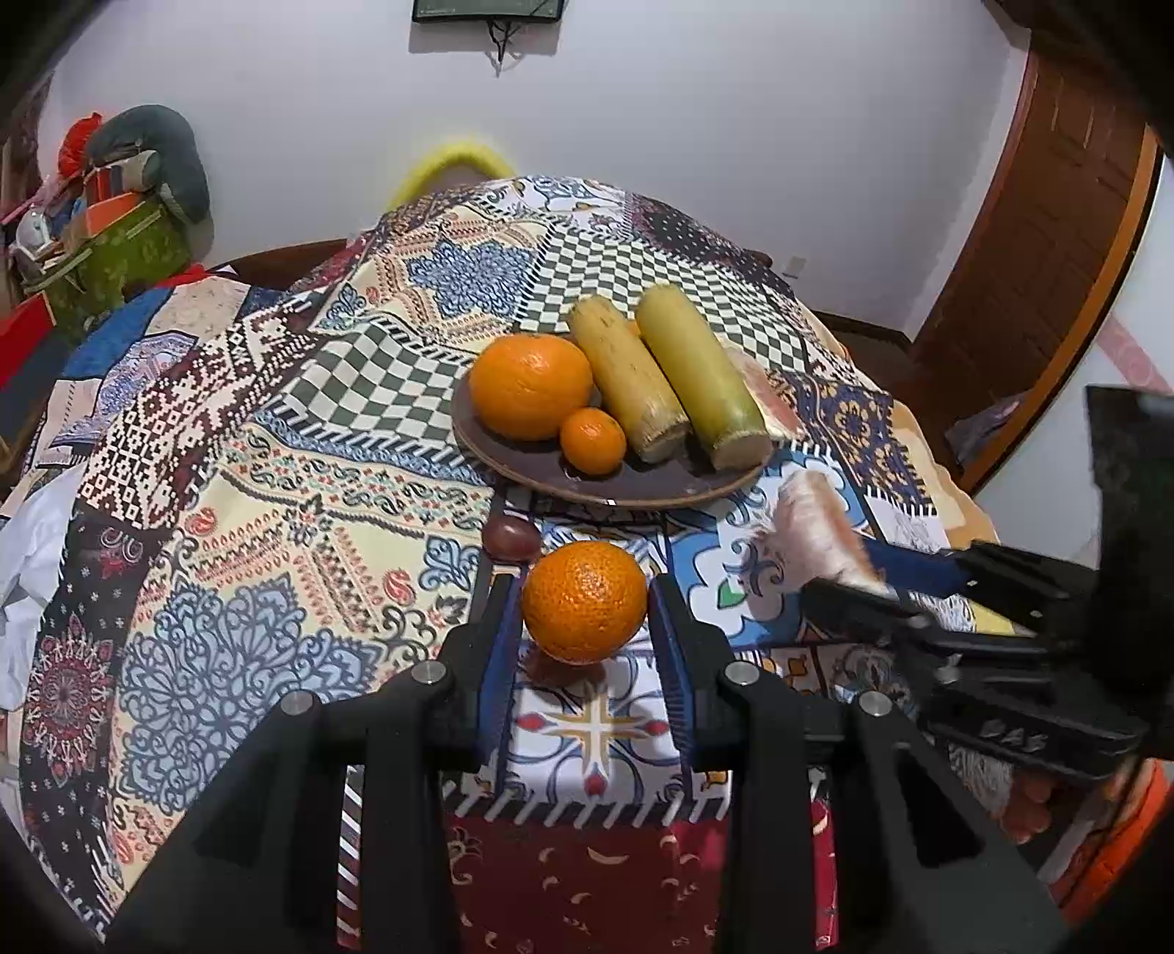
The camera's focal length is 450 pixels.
1. Would placing the small orange seen at (585,597) require less free space than placing the big orange seen at (527,382)?
Yes
2. If the photo were rotated 180 degrees, which side would the patchwork cloth seen at (283,508) end up on, right or left?
Right
3. True or false: the big orange seen at (527,382) is not smaller than the small orange seen at (585,597) in real life?
True
